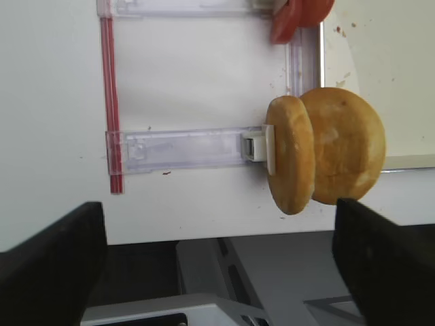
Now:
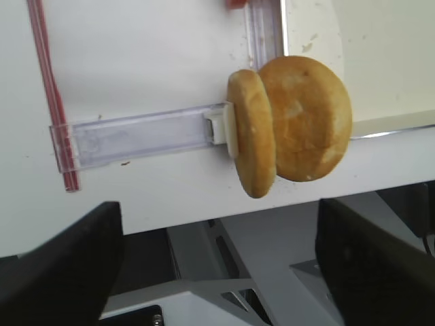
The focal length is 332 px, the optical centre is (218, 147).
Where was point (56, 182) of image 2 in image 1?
[103, 184]
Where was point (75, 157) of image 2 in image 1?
[124, 162]
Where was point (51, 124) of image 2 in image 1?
[106, 130]
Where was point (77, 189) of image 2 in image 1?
[120, 192]
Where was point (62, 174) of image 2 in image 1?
[109, 176]
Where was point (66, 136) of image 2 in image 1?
[118, 142]
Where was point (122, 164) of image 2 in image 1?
[163, 173]
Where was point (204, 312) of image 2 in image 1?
out of view
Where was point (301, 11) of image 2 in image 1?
[338, 51]
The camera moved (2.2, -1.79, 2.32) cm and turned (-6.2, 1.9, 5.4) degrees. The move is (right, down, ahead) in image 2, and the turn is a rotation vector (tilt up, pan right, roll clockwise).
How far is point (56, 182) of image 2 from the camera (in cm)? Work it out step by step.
In image 1: (103, 184)
Lens distortion: small
With the camera's turn undone = (103, 184) rotated by (6.2, -1.9, -5.4) degrees = (94, 159)
Shift in x = 94 - 56 = 38 px
Pixels from centre = 94 - 218 = -124 px
Depth = (focal length * move right - pixels from centre * move ahead) / shift = (332 * 2.2 - (-124) * 2.32) / 38 = (730.4 - (-287.68)) / 38 = 1018.08 / 38 = 26.8 cm
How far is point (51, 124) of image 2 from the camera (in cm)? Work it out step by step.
In image 1: (106, 130)
Lens distortion: small
With the camera's turn undone = (106, 130) rotated by (6.2, -1.9, -5.4) degrees = (90, 105)
Shift in x = 90 - 51 = 39 px
Pixels from centre = 90 - 218 = -128 px
Depth = (focal length * move right - pixels from centre * move ahead) / shift = (332 * 2.2 - (-128) * 2.32) / 39 = (730.4 - (-296.96)) / 39 = 1027.36 / 39 = 26.3 cm
